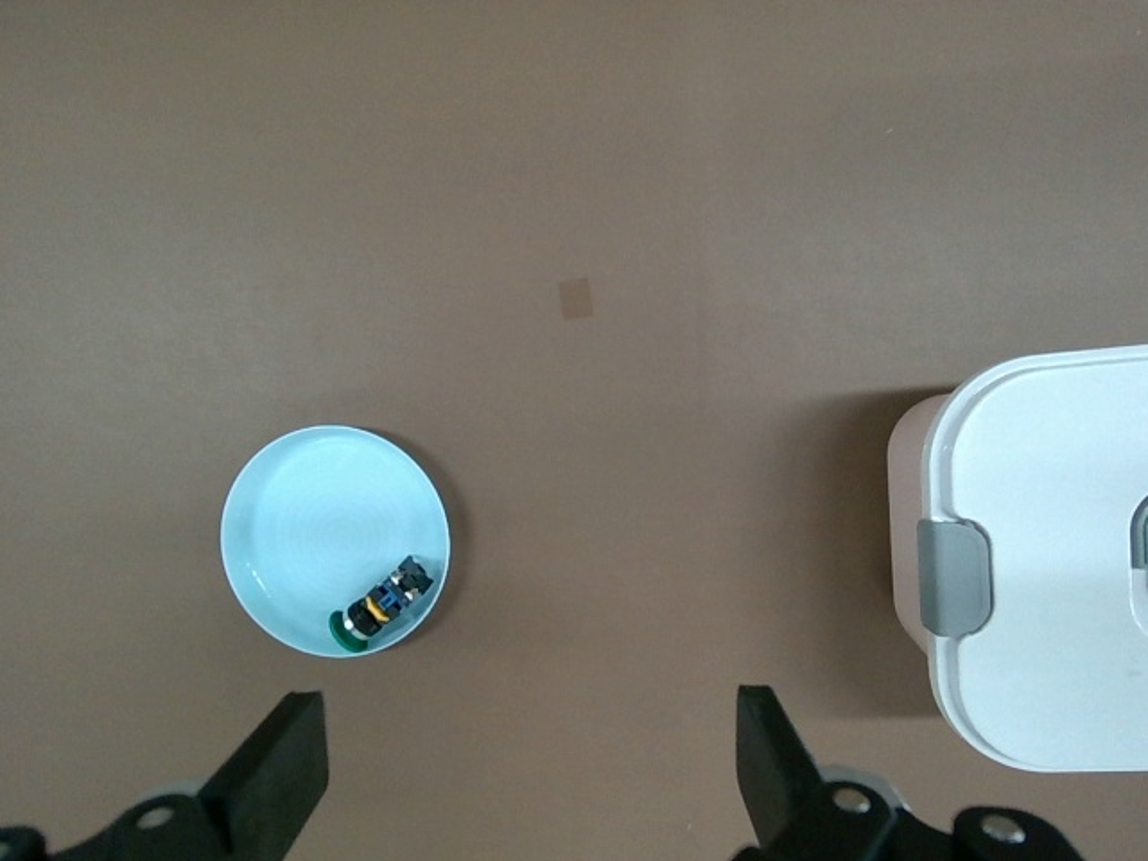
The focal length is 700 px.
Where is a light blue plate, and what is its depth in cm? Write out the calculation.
Location: (296, 521)
Edges: (335, 426), (335, 657)
Size in the image = 657 - 426 = 231 px
Real size: about 18.3 cm
Distance = focal length * real size / size in the image = 700 * 18.3 / 231 = 55.5 cm
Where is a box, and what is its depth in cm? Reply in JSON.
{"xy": [1057, 558], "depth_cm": 38.2}
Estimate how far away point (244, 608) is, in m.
0.550
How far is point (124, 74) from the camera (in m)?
0.550
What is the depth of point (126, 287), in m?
0.561
